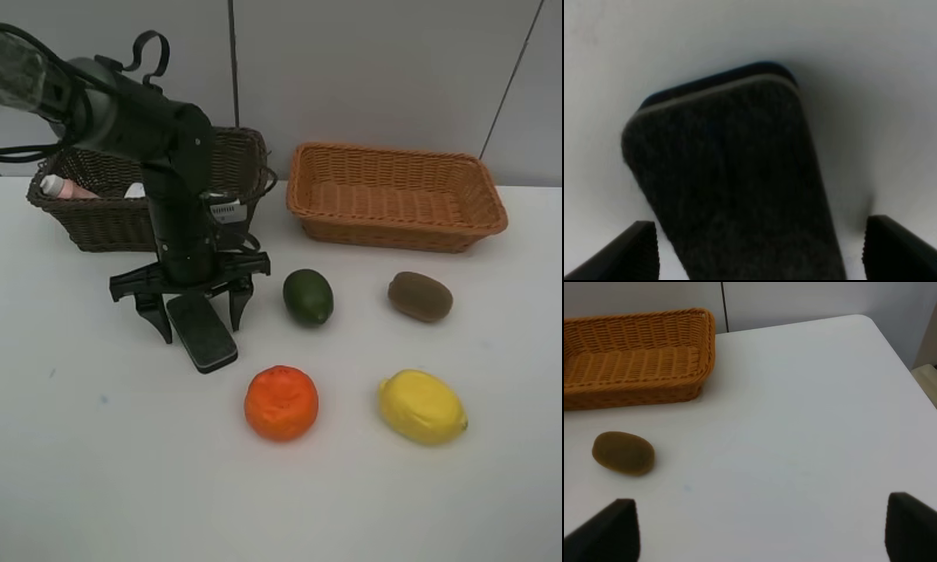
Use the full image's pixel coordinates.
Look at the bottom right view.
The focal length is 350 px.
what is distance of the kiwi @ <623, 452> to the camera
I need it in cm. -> 43.0 cm
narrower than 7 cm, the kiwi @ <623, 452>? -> yes
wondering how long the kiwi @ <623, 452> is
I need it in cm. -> 7.6 cm
